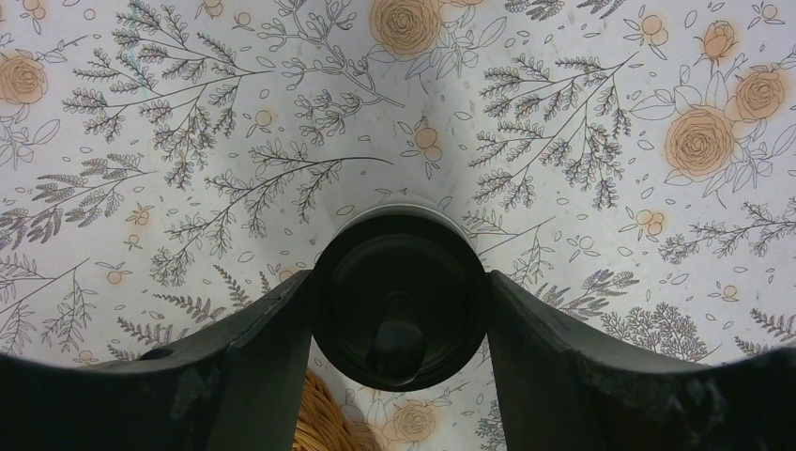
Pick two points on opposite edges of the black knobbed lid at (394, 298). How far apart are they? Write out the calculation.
Physical span: about 5.7 cm
Edge pixels: (313, 298), (486, 298)
Span in the image = 486 - 313 = 173 px
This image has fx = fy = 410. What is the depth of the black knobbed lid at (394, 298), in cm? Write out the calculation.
Depth = focal length * physical span / span in the image = 410 * 5.7 / 173 = 13.5 cm
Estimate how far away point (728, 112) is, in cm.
22.9
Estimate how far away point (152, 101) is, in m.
0.231
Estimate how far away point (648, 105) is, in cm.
22.9
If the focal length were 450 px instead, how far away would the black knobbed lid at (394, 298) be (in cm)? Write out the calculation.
Depth = focal length * physical span / span in the image = 450 * 5.7 / 173 = 14.8 cm
